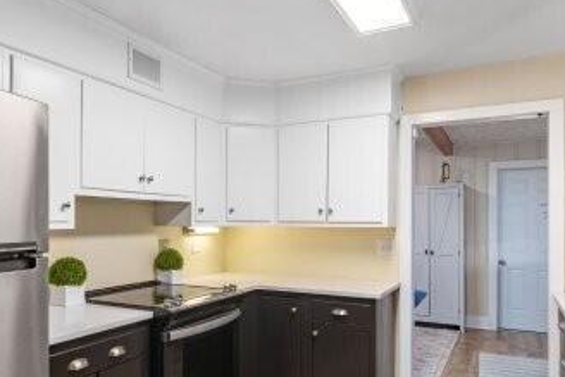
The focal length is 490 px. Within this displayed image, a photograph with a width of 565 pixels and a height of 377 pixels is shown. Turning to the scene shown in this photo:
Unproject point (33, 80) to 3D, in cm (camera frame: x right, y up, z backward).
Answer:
(-112, 48, -213)

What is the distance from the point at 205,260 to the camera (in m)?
3.96

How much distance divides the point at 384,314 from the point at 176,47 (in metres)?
2.18

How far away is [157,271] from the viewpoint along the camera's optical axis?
3.36 m

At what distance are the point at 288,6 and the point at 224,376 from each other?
204 cm

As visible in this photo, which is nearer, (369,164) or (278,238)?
(369,164)

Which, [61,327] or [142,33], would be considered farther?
[142,33]

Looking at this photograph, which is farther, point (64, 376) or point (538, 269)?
point (538, 269)

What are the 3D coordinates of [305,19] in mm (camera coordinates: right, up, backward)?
(104, 867, -2674)

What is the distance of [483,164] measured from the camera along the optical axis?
21.8 ft

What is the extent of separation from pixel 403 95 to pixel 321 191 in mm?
931

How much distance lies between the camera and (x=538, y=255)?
6.25 m

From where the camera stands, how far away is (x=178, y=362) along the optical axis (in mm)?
2385

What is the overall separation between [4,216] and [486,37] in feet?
8.88

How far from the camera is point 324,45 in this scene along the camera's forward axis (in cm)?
306

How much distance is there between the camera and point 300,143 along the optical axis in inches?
146

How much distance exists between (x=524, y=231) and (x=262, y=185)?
13.4 ft

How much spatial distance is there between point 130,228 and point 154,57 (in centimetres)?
110

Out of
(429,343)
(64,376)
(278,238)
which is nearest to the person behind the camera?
(64,376)

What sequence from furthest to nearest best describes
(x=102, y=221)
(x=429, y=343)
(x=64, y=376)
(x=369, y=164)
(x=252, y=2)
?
1. (x=429, y=343)
2. (x=369, y=164)
3. (x=102, y=221)
4. (x=252, y=2)
5. (x=64, y=376)

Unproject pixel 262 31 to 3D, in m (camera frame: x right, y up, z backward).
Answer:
(-0.13, 0.86, -2.82)

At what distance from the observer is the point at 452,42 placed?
3063 mm

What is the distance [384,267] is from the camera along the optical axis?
3.71 m
